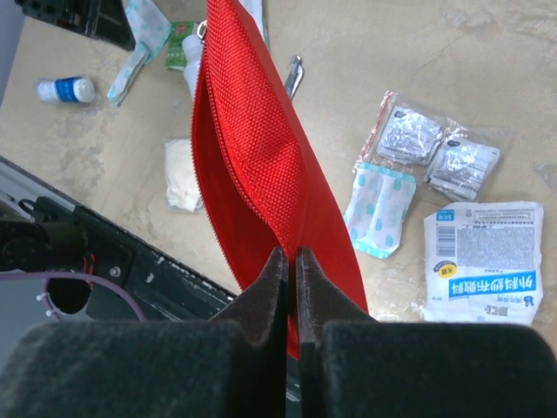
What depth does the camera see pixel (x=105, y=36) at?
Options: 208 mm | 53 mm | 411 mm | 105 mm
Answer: 411 mm
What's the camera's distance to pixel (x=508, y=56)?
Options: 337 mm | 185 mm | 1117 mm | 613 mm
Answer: 337 mm
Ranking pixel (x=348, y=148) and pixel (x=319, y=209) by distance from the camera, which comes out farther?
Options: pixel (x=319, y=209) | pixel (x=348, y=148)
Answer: pixel (x=348, y=148)
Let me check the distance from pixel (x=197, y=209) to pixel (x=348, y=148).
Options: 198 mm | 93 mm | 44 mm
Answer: 198 mm
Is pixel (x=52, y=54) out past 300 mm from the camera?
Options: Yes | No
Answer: Yes
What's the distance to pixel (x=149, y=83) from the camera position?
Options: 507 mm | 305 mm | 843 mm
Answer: 507 mm
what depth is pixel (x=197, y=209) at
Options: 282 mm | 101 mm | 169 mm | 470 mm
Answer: 470 mm
